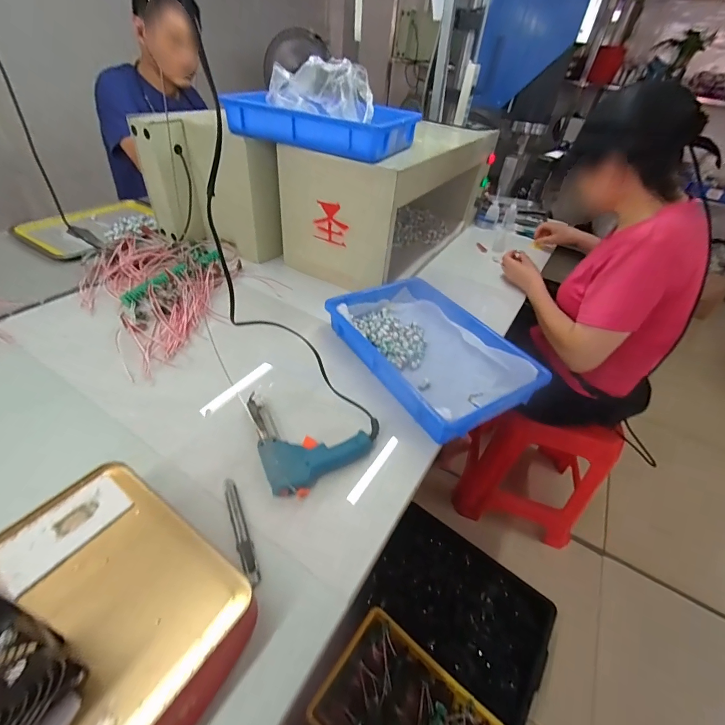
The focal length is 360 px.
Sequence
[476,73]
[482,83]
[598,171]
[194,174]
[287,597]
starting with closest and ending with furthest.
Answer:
[287,597] → [598,171] → [194,174] → [476,73] → [482,83]

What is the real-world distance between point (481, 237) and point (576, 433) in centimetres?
69.7

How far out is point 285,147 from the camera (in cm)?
75.9

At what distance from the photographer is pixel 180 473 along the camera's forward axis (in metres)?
0.49

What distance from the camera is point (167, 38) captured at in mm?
1038

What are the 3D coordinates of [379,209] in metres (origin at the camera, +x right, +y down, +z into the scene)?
(0.041, -0.358, 0.849)

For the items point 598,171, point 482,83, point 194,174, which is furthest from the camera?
point 482,83

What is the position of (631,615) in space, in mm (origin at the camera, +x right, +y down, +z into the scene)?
(773, 727, 1040)

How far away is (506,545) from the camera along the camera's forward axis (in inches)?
47.46

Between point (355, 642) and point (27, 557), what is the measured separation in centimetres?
72.1

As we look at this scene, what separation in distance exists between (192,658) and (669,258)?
0.86m

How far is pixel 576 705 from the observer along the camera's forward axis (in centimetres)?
92.2

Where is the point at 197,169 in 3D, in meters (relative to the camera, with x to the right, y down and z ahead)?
(-0.403, -0.472, 0.885)

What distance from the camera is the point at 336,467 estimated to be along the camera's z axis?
1.636 feet

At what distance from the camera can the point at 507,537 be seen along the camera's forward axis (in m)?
1.22

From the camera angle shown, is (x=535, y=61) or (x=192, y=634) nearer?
(x=192, y=634)

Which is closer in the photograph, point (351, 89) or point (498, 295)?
point (351, 89)

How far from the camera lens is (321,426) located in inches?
21.65

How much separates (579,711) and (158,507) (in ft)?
3.88

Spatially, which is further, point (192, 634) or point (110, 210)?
point (110, 210)

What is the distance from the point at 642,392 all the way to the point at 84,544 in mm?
1112

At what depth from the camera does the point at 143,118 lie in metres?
0.78

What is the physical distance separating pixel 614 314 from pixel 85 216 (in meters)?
1.30
